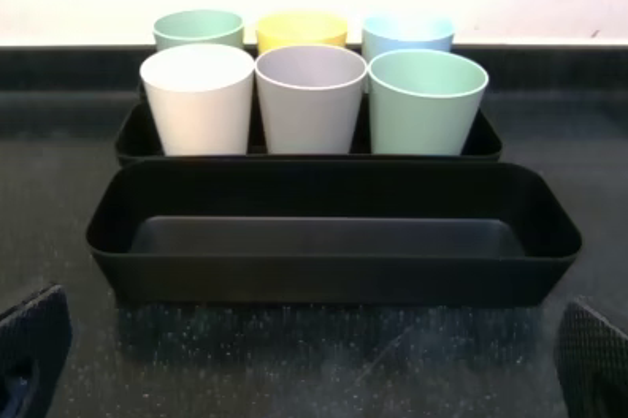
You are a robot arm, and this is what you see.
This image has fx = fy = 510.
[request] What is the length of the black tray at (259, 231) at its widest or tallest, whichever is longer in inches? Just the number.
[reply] 10.8
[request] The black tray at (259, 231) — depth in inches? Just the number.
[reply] 13.4
